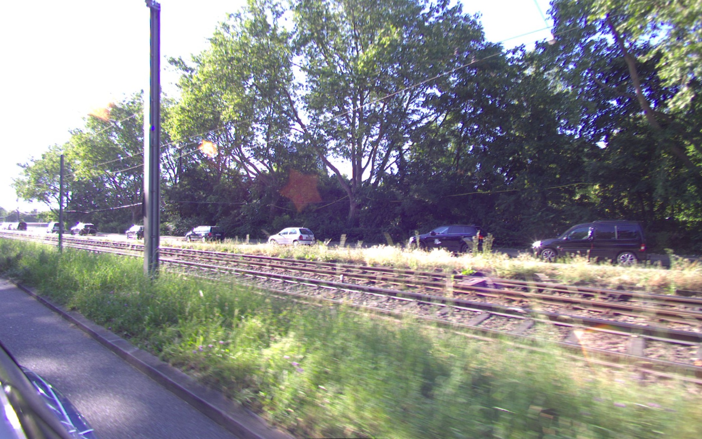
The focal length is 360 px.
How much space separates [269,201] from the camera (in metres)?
33.3

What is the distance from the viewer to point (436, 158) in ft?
79.2

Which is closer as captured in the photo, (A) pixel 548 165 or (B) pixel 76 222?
(A) pixel 548 165

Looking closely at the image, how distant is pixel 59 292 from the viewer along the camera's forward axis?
282 inches

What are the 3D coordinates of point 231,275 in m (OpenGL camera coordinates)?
(-3.41, -1.66, -10.94)

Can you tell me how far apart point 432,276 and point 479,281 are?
4.83 ft

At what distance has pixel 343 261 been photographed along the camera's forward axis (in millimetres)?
13491

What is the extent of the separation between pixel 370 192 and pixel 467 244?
853 centimetres

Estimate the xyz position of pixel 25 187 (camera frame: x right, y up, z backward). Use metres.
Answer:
(-67.72, 6.25, -77.13)

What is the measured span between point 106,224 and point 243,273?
63866mm

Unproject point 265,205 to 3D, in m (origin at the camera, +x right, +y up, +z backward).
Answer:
(-7.32, 1.17, -33.16)

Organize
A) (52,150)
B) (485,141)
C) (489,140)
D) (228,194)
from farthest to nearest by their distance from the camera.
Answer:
(52,150)
(228,194)
(489,140)
(485,141)

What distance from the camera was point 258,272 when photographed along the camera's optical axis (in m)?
11.7

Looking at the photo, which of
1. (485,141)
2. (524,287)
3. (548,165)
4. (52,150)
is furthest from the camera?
(52,150)

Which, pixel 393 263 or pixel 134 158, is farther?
pixel 134 158

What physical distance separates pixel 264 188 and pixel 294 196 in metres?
5.66

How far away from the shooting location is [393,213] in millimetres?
28478

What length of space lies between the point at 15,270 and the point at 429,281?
1151 centimetres

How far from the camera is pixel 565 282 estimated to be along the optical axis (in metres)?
8.81

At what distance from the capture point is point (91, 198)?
6970 centimetres

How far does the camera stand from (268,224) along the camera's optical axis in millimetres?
37097

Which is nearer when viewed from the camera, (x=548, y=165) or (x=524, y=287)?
(x=524, y=287)

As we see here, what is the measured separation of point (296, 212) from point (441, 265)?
79.1 feet
